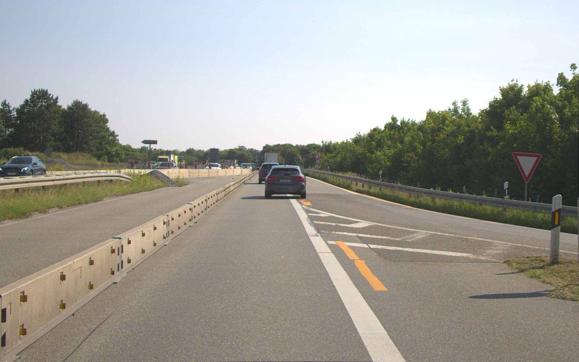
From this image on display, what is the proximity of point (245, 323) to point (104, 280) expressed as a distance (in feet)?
7.69

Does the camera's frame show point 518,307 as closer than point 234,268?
Yes

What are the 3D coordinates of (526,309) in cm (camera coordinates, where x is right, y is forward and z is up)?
(246, 1061, -135)

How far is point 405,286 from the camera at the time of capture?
12705 mm

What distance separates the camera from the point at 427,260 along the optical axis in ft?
53.1

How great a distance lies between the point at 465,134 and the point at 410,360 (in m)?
50.4

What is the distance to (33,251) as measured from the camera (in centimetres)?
1726

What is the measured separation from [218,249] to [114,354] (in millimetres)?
9551

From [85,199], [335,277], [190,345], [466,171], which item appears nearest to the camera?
[190,345]

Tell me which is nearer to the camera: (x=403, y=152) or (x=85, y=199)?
(x=85, y=199)

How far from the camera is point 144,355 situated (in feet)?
26.5

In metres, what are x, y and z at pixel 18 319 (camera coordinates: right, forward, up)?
(-2.01, 7.74, -1.05)

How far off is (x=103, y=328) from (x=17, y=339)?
157 centimetres

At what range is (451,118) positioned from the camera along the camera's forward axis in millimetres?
64941

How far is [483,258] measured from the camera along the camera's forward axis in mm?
16729

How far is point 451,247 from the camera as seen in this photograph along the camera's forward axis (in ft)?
62.6

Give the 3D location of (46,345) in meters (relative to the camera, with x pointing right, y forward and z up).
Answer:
(-1.98, 8.46, -1.37)

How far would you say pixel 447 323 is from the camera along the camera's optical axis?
9883 millimetres

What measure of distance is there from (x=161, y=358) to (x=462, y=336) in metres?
2.76

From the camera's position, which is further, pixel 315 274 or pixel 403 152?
pixel 403 152

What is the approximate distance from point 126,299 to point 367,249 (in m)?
7.40

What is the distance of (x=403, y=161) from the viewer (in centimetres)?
7719

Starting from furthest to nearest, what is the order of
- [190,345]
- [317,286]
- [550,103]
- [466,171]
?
[466,171] → [550,103] → [317,286] → [190,345]
